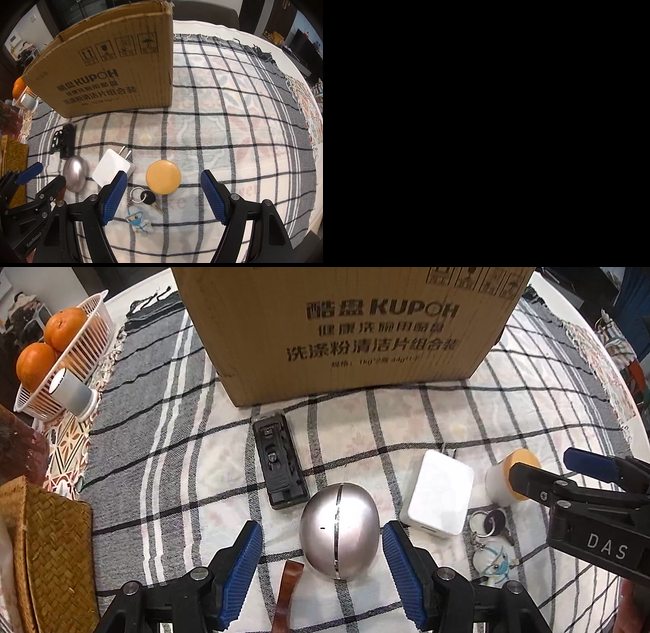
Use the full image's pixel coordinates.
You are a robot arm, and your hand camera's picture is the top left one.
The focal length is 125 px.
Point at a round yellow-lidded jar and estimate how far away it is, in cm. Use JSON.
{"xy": [163, 177], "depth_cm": 13.3}
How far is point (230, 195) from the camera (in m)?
0.066
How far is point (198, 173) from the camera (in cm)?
16.9
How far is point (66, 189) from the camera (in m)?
0.167
